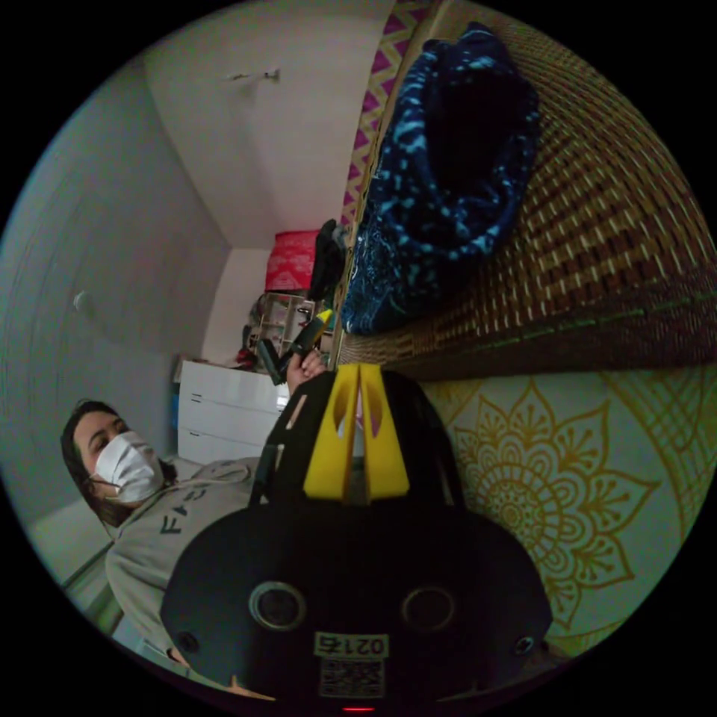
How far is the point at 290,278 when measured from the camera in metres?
3.346

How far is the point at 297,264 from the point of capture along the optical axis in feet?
10.892

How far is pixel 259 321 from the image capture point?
354.1 centimetres
